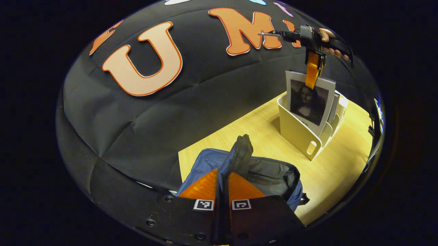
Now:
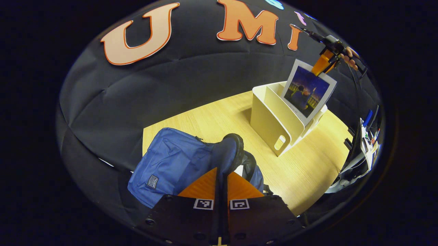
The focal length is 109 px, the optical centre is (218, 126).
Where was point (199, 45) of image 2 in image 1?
[214, 66]
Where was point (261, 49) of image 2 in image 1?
[271, 54]
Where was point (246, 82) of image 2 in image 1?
[268, 91]
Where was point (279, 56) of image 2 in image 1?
[289, 57]
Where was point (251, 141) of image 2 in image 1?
[284, 150]
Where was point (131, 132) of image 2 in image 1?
[167, 156]
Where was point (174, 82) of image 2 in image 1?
[200, 105]
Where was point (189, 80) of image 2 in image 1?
[214, 100]
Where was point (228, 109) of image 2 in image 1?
[257, 122]
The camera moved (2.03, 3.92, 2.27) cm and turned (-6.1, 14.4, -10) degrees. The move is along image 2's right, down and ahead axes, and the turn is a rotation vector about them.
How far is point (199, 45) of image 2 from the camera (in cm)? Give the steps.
Match in image 1: (214, 66)
Lens distortion: too large to triangulate
Depth ≈ 31.2 cm
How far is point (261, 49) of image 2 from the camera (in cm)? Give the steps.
Match in image 1: (271, 54)
Lens distortion: too large to triangulate
Depth ≈ 41.4 cm
